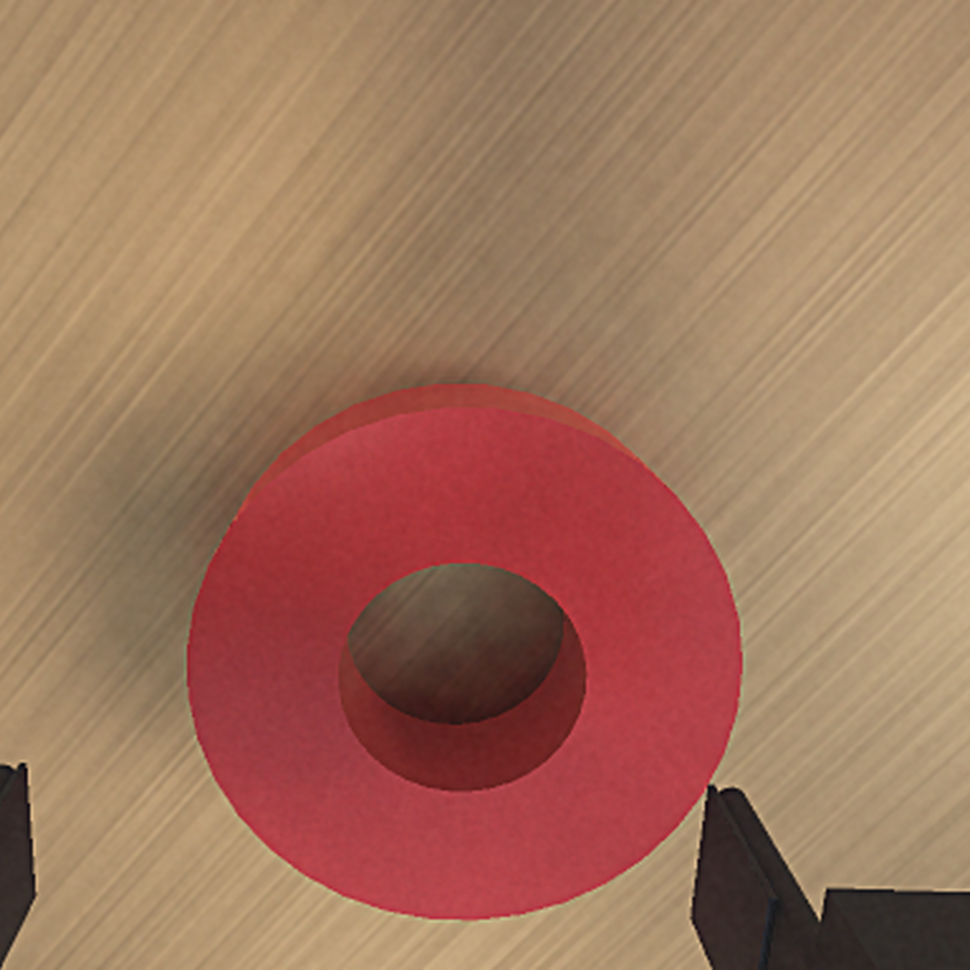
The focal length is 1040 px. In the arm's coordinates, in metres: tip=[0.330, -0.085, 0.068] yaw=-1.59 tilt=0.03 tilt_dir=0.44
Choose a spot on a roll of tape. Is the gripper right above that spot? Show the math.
Roll of tape: at (519, 769)
Spot straight below the gripper: (374, 661)
Error right in the picture ≈ 0.020 m
Error up in the picture ≈ -0.007 m
Picture right, in the arm's axes = (cos(yaw), sin(yaw)) = (cos(-1.59), sin(-1.59)) = (-0.019, -1.000)
Picture up, in the arm's axes = (-sin(yaw), cos(yaw)) = (1.000, -0.019)
Move = error right × picture right + error up × picture up = 0.020 × (-0.019, -1.000) + (-0.007) × (1.000, -0.019) = (-0.007, -0.020) m
Target = tip + move = (0.330, -0.085) + (-0.007, -0.020) = (0.323, -0.105) m
Distance to move = √((-0.007)² + (-0.020)²) = 0.021 m
Lined up (within 0.02 m)? 0.021 ≥ 0.02, so no
